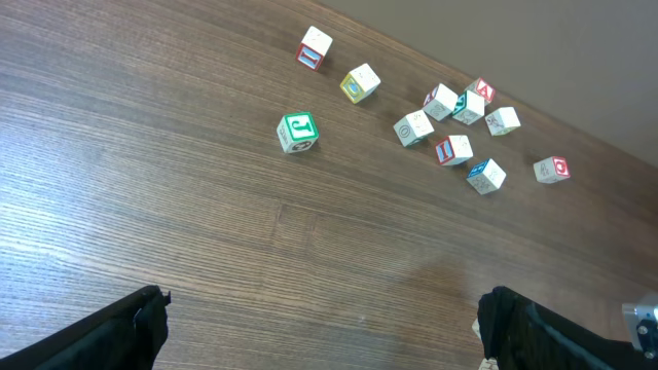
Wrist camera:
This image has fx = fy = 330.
To center on the green-faced cube located at (298, 133), the arm must translate left.
Only counting the approach direction, the green-faced cube located at (298, 133) is forward of the fingertip plane by 25 cm.
